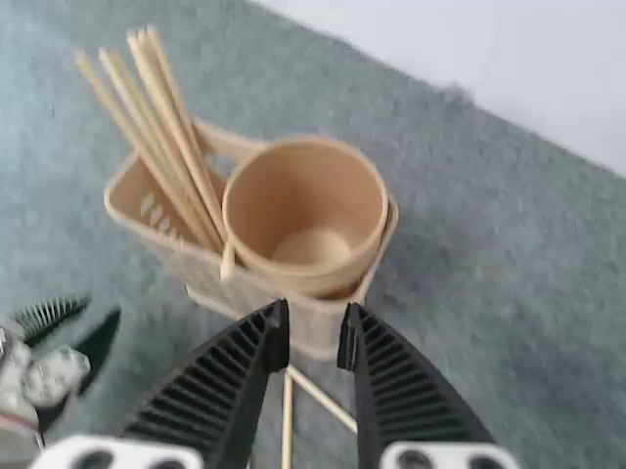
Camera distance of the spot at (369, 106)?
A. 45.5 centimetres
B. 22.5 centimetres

A

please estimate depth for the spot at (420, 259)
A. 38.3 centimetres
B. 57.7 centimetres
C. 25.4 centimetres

A

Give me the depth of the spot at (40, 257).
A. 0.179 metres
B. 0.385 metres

B

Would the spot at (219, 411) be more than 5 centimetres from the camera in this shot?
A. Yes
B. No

A

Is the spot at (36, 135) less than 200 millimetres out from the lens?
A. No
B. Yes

A

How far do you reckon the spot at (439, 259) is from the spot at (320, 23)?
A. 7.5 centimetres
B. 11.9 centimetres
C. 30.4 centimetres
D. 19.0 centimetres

C

